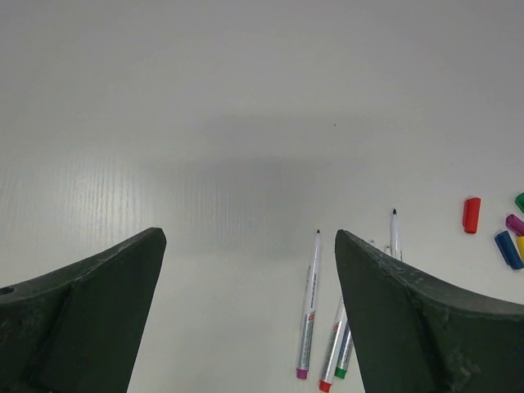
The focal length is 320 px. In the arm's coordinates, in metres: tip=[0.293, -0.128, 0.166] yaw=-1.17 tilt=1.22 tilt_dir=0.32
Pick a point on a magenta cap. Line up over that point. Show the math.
Magenta cap: at (513, 223)
Where the gripper would land: (228, 275)
Offset right in the image: about 0.321 m
Offset up in the image: about 0.065 m
Image right, in the arm's axes = (cos(yaw), sin(yaw)) = (cos(-1.17), sin(-1.17)) = (0.390, -0.921)
Image up, in the arm's axes = (-sin(yaw), cos(yaw)) = (0.921, 0.390)
Move = offset right * image right + offset up * image up = 0.321 * (0.390, -0.921) + 0.065 * (0.921, 0.390) = (0.185, -0.270) m
New position = tip + move = (0.293, -0.128) + (0.185, -0.270) = (0.478, -0.398) m
Length of the move = sqrt(0.185^2 + (-0.270)^2) = 0.327 m
Lined up already (within 0.02 m)? 0.327 >= 0.02, so no
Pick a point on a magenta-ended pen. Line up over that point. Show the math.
Magenta-ended pen: at (313, 274)
Where the gripper would land: (228, 275)
Offset right in the image: about 0.080 m
Offset up in the image: about 0.002 m
Image right, in the arm's axes = (cos(yaw), sin(yaw)) = (cos(-1.17), sin(-1.17)) = (0.390, -0.921)
Image up, in the arm's axes = (-sin(yaw), cos(yaw)) = (0.921, 0.390)
Move = offset right * image right + offset up * image up = 0.080 * (0.390, -0.921) + 0.002 * (0.921, 0.390) = (0.033, -0.073) m
New position = tip + move = (0.293, -0.128) + (0.033, -0.073) = (0.326, -0.201) m
Length of the move = sqrt(0.033^2 + (-0.073)^2) = 0.080 m
Lined up already (within 0.02 m)? 0.080 >= 0.02, so no
